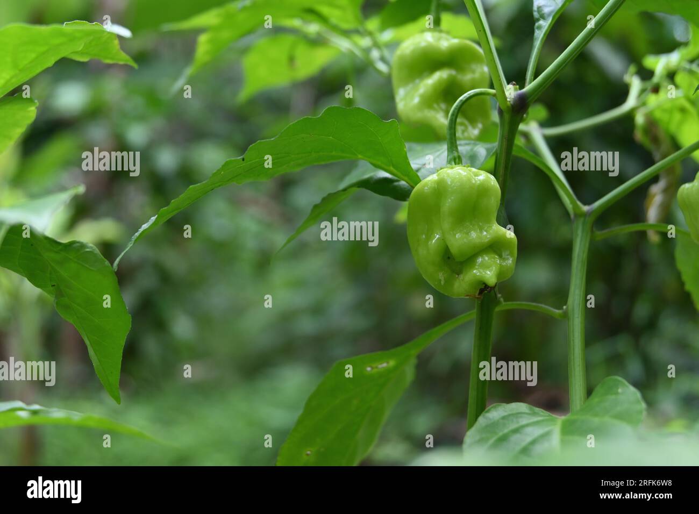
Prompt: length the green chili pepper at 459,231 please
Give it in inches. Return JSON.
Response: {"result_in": 2.0}

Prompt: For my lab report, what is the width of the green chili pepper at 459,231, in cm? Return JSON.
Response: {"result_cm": 3.4}

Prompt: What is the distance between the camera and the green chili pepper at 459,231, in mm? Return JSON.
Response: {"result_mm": 399}

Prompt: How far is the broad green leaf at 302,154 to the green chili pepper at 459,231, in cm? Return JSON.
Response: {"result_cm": 6.9}

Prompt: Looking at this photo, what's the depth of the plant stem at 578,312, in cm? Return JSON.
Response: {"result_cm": 41.3}

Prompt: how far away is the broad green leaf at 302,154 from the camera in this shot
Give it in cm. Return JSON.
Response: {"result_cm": 41.1}

